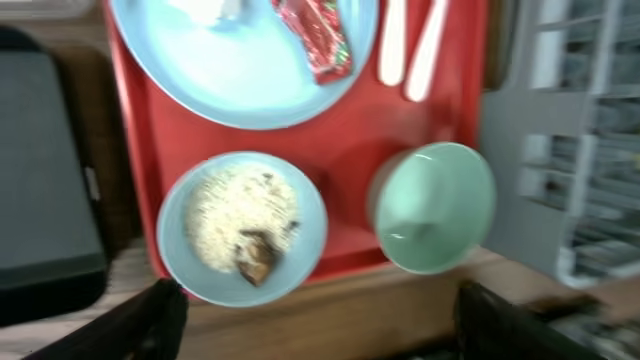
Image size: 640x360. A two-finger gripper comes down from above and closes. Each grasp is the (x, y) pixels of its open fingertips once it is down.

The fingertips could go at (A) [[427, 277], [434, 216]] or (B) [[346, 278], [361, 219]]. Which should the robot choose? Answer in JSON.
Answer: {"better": "A", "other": "finger_hits_object"}

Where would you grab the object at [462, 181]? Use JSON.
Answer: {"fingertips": [[408, 280], [423, 225]]}

